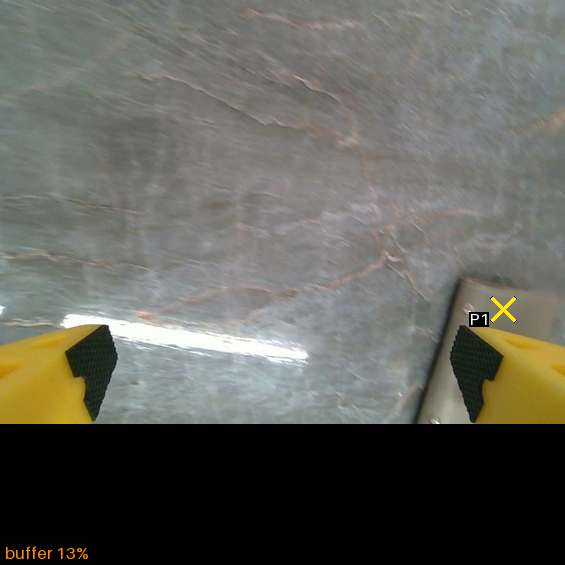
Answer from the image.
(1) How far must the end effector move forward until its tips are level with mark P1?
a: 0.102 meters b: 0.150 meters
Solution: a: 0.102 meters
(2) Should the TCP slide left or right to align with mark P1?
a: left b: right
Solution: b: right
